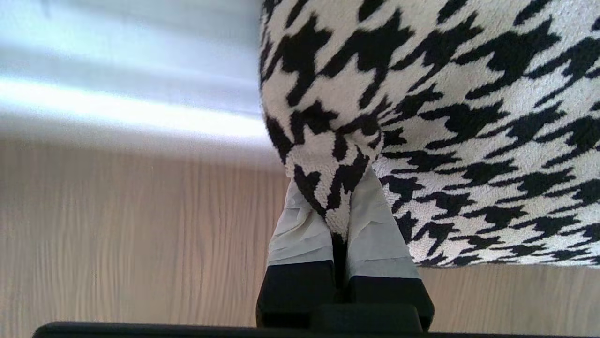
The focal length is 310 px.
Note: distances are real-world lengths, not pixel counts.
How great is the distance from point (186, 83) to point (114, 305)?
0.199 m

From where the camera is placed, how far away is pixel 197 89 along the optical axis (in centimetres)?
20.3

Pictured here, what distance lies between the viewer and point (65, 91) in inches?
7.86

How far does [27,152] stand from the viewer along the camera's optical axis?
225mm

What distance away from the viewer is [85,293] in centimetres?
25.1

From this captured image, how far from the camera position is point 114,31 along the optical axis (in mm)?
180

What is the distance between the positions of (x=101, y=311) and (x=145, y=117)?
0.173 m

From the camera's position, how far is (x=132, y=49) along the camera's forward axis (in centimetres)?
18.6

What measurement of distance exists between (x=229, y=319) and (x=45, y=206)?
0.177 m

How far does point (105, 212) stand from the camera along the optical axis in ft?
0.791

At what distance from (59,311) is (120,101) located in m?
0.184

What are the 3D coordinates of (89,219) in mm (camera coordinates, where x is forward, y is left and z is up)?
(240, 165, -37)

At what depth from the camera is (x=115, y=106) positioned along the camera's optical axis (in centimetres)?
20.8

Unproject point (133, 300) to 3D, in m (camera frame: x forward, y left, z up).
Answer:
(0.260, 0.142, -0.109)

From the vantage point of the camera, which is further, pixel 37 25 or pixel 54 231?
pixel 54 231

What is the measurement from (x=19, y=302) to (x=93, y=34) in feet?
0.721

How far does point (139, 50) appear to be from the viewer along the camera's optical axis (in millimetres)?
187

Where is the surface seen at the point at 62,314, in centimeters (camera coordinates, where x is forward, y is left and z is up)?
(25.4, 19.7, -11.8)

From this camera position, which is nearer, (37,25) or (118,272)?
(37,25)
